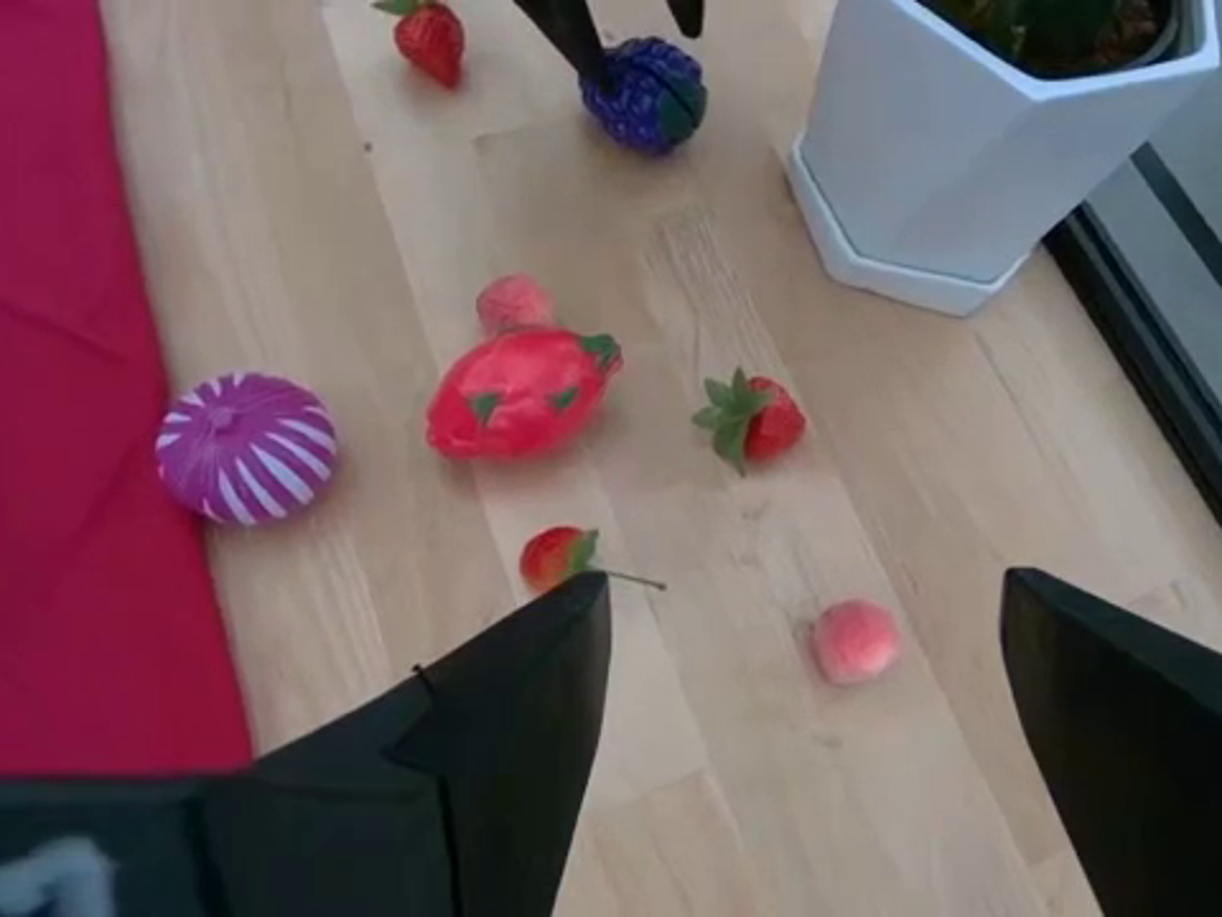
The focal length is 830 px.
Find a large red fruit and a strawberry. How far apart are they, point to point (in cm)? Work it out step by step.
Large red fruit: pixel (518, 396), depth ~ 29.4 cm
Strawberry: pixel (754, 419), depth ~ 32.4 cm
Offset in the image plane ~ 8.6 cm
Depth offset = 32.4 - 29.4 = 3.0 cm
Total distance = sqrt(offset in the image plane**2 + depth offset**2) = sqrt(8.6**2 + 3.0**2) = 9.1 cm
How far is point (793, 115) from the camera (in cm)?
42.6
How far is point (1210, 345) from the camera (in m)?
1.512
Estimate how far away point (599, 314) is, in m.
0.361
